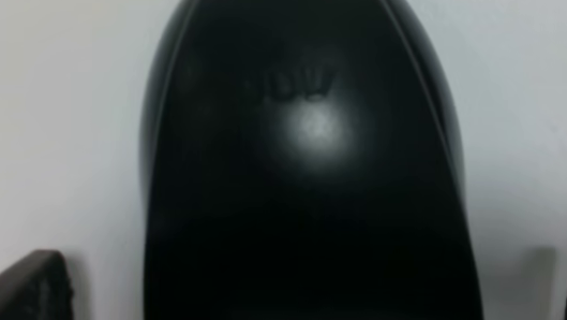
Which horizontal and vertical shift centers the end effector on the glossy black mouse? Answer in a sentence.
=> Move 0.003 metres left and 0.020 metres up to align with the glossy black mouse.
